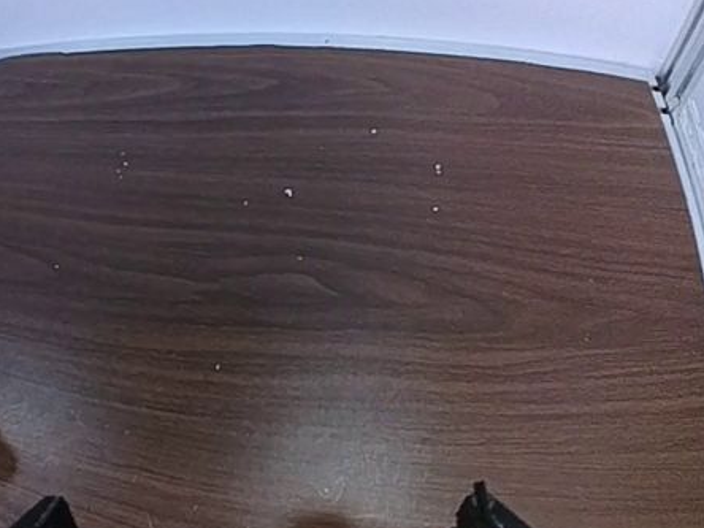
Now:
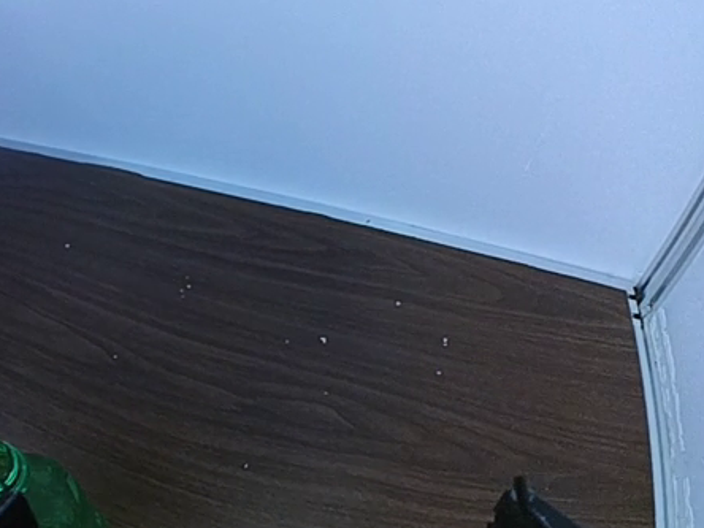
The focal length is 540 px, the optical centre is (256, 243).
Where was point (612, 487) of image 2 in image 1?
[664, 327]
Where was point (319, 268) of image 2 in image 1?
[273, 107]
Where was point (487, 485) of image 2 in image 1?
[514, 345]
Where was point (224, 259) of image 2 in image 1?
[161, 122]
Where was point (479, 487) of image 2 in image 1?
[504, 348]
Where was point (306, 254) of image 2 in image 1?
[256, 94]
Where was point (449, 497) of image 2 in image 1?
[468, 365]
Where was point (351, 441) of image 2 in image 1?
[338, 313]
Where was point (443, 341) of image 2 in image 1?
[435, 169]
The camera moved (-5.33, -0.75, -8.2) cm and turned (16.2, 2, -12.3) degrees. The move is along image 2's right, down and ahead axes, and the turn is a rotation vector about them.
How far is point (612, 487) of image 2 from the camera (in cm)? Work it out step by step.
In image 1: (664, 327)
Lens distortion: too large to triangulate
Estimated depth: about 35.4 cm
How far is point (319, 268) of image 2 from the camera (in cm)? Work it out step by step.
In image 1: (273, 107)
Lens distortion: small
With the camera's turn undone = (273, 107) rotated by (-16.2, -2, 12.3) degrees = (266, 266)
Parallax in x = 266 - 319 = -53 px
Pixels from centre = 266 - 256 = 10 px
Depth = (focal length * move right - pixels from centre * move ahead) / parallax = (540 * (-5.33) - 10 * (-8.2)) / (-53) = (-2878.2 - (-82)) / (-53) = -2796.2 / (-53) = 52.8 cm
